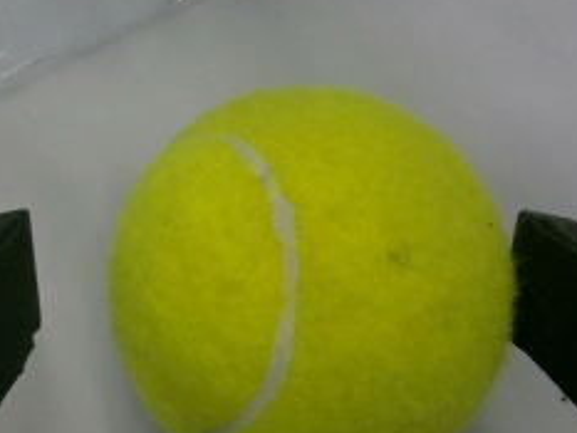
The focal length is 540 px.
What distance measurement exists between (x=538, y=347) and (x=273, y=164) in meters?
0.053

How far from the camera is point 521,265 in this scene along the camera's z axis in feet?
0.301

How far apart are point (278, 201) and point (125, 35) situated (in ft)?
0.335

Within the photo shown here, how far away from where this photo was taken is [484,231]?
73 millimetres

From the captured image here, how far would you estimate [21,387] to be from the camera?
0.118 metres

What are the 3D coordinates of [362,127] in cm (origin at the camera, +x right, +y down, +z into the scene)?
(1.0, -1.2, 7.3)

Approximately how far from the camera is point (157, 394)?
74 millimetres

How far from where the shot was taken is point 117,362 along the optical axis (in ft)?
0.396

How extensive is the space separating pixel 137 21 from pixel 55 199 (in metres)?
0.055

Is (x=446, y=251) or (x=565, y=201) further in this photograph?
(x=565, y=201)

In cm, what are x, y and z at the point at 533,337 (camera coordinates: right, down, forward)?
(3.8, 1.9, 9.0)

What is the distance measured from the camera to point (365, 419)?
0.066 m

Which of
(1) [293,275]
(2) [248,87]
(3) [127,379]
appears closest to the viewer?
(1) [293,275]

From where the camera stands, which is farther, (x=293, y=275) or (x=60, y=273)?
(x=60, y=273)

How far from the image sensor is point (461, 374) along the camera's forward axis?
70mm

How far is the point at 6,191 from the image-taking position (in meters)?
0.130

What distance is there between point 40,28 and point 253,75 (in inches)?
2.48

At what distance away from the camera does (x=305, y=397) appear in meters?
0.064

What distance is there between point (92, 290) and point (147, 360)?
0.059m

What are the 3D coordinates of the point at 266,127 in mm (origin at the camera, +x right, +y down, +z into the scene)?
(-3, -12, 73)

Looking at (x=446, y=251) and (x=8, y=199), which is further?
(x=8, y=199)

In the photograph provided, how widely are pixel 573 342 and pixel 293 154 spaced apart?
0.050 meters

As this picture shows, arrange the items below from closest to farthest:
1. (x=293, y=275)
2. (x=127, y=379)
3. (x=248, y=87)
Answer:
(x=293, y=275) → (x=127, y=379) → (x=248, y=87)
